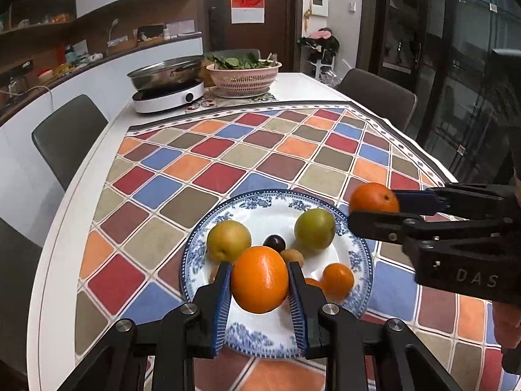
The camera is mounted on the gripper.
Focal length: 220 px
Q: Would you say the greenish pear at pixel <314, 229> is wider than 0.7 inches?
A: yes
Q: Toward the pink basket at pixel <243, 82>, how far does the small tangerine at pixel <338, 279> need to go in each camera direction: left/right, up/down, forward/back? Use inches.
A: left: 5.0 / up: 17.8 / forward: 14.6
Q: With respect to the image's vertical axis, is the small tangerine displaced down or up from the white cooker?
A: down
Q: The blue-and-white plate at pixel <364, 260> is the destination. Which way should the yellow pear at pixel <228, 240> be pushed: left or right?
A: right
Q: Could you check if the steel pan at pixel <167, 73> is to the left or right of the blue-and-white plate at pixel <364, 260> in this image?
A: left
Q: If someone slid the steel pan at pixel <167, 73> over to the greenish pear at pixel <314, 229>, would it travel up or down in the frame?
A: down
